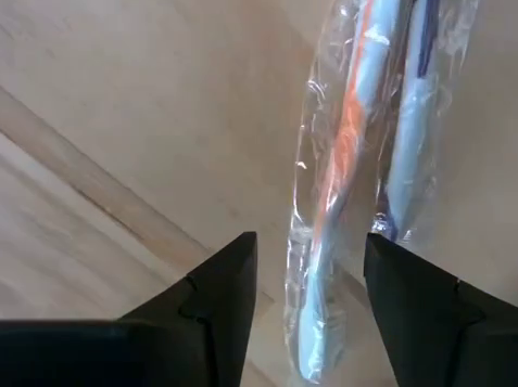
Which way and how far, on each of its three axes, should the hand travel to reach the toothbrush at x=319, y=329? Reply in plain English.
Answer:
The toothbrush at x=319, y=329 is 0.5 cm right, 3.9 cm down and 1.2 cm forward.
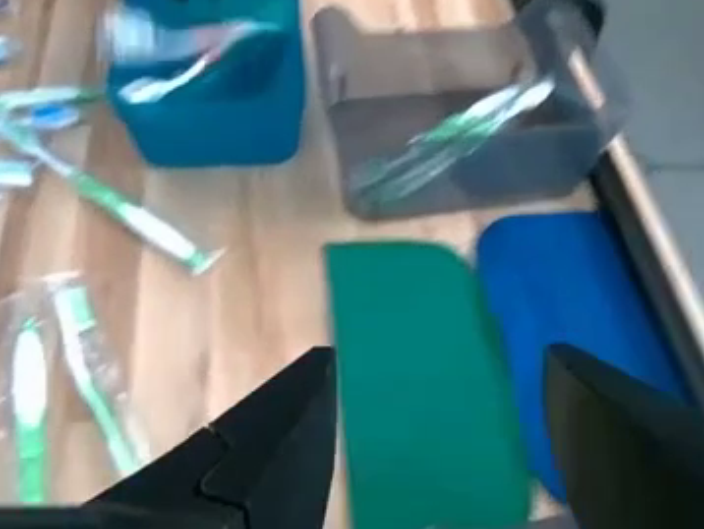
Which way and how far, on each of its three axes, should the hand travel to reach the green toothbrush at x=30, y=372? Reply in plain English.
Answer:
The green toothbrush at x=30, y=372 is 21.4 cm left, 13.0 cm down and 21.3 cm forward.
